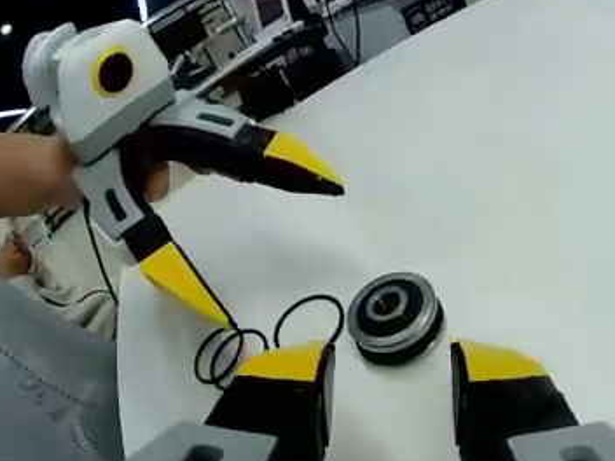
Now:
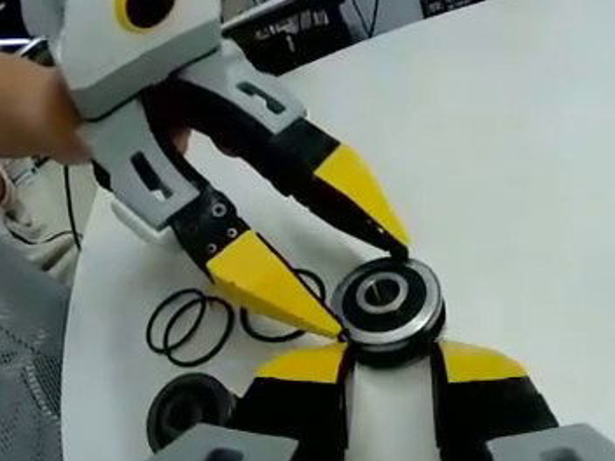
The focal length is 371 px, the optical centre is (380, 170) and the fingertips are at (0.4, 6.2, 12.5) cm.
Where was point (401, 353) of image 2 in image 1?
[405, 354]
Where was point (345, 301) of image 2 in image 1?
[358, 314]
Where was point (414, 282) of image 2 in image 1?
[412, 291]
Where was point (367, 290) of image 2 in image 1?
[375, 303]
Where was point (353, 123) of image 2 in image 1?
[349, 149]
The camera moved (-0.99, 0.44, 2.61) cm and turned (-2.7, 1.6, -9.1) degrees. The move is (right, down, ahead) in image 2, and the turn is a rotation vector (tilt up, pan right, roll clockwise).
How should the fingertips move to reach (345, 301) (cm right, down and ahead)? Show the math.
Same point in image 1: (358, 314)
Lens distortion: too large to triangulate
Depth ~ 13.1 cm
Right of the camera ~ -1.3 cm
Down from the camera ~ 4.8 cm
From the fingertips = (right, down, depth) - fingertips = (-1.3, 4.8, 13.1) - (0.4, 6.2, 12.5) = (-1.7, -1.4, 0.6) cm
Would the fingertips close on that exact spot? maybe
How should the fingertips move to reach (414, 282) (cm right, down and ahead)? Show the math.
Same point in image 1: (412, 291)
Lens distortion: small
Without the rotation = (412, 291) rotated by (2.7, -1.6, 9.1) degrees = (383, 275)
Disparity in x = 383 - 414 = -31 px
Pixels from centre = 383 - 380 = 3 px
Depth = (focal length * move right - pixels from centre * move ahead) / disparity = (371 * (-0.99) - 3 * 2.61) / (-31) = (-367.29 - 7.83) / (-31) = -375.12 / (-31) = 12.1 cm
Right of the camera ~ 1.2 cm
Down from the camera ~ 3.8 cm
From the fingertips = (right, down, depth) - fingertips = (1.2, 3.8, 12.1) - (0.4, 6.2, 12.5) = (0.8, -2.4, -0.4) cm
Would the fingertips close on that exact spot? no
